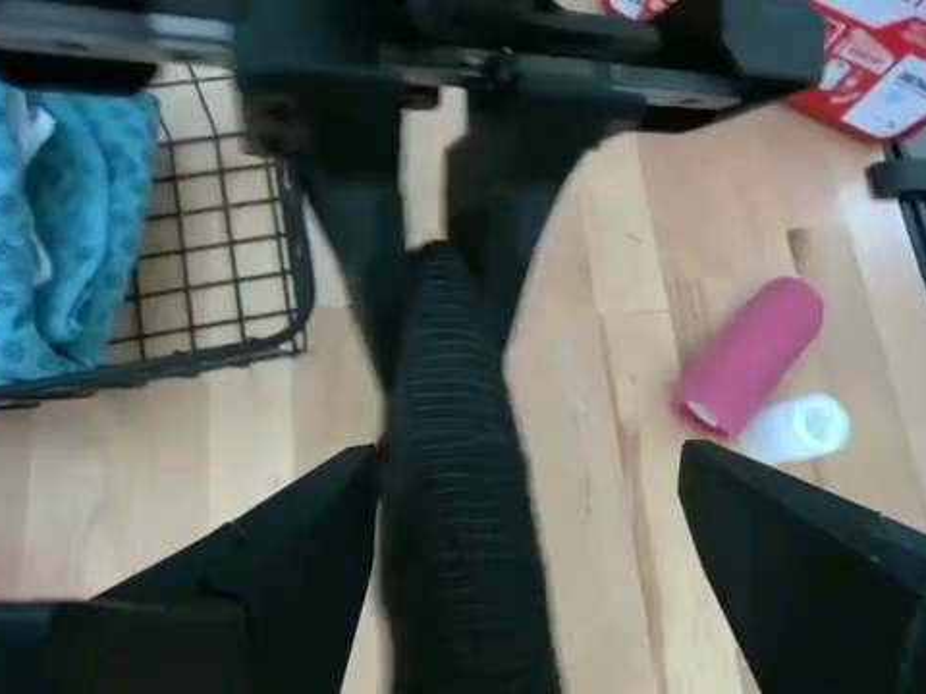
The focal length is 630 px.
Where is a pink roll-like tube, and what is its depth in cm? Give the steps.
Pixel: (735, 373)
Edge pixels: (693, 423), (812, 287)
Span in pixels = √((812 − 693)² + (423 − 287)²) = 181 px
True span ≈ 10.9 cm
Distance from the camera = focal length × true span / span in pixels = 630 × 10.9 / 181 = 37.9 cm
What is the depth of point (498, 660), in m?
0.087
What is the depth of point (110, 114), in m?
0.330
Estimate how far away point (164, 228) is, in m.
0.376
